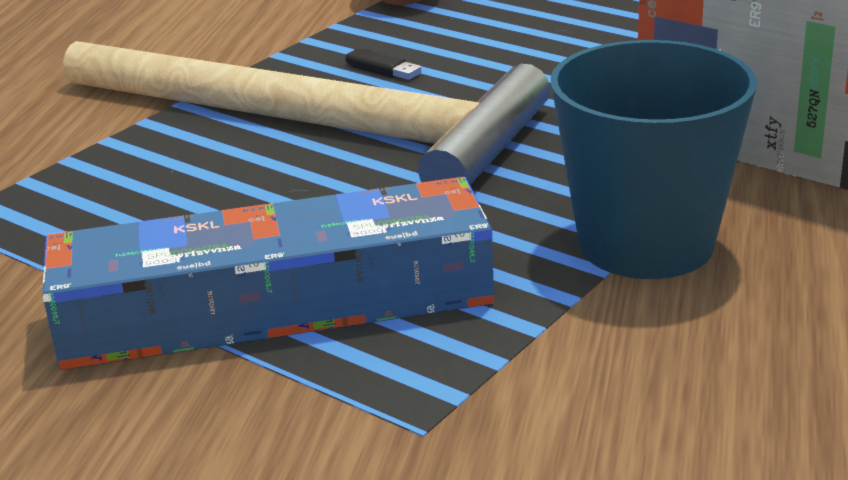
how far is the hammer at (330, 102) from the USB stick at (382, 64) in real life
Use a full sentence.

The Euclidean distance from the USB stick at (382, 64) to the hammer at (330, 102) measures 0.081 metres.

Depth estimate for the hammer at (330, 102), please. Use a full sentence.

The hammer at (330, 102) appears at a camera distance of 0.728 metres.

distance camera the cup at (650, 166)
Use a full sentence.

The camera is separated from the cup at (650, 166) by 0.560 metres.

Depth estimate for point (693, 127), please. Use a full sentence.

From where the picture was taken, point (693, 127) is about 0.549 metres away.

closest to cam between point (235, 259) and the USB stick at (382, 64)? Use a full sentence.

Weighing point (235, 259) against the USB stick at (382, 64) for camera distance, the nearer is point (235, 259).

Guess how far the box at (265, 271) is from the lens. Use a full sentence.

By my estimate, the box at (265, 271) is 0.556 metres from the camera.

